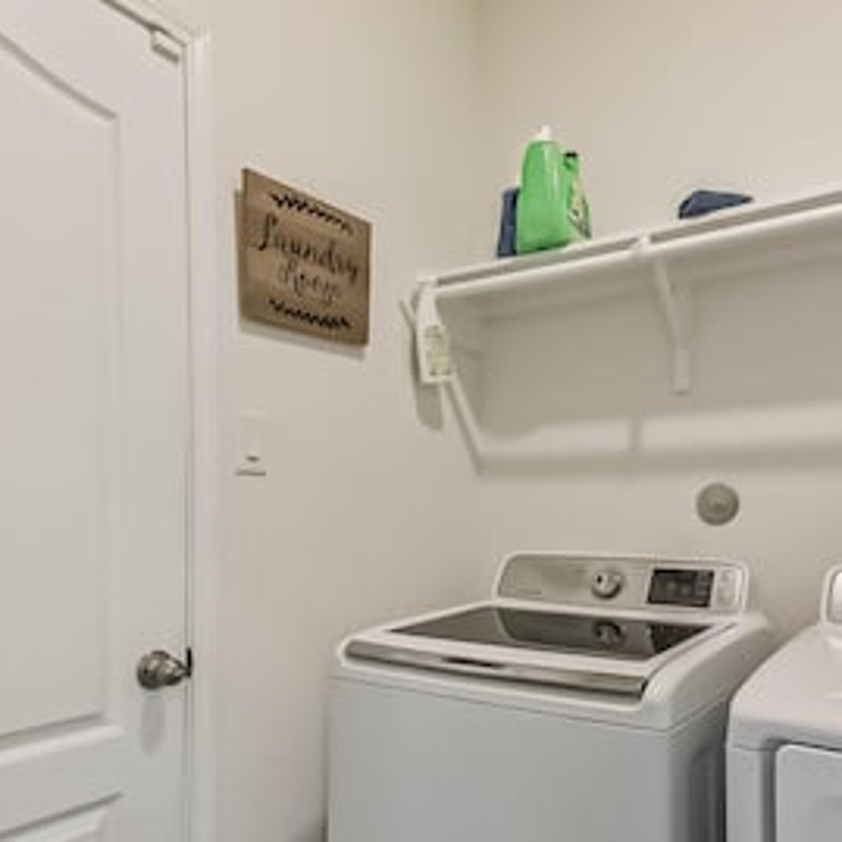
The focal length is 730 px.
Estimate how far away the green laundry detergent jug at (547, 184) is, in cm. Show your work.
Edge pixels: (546, 128), (545, 251)
Real size ≈ 28.9 cm
Size in pixels = √((546 − 545)² + (251 − 128)²) = 123 px
Distance = focal length × real size ÷ size in pixels = 730 × 28.9 ÷ 123 = 171.5 cm
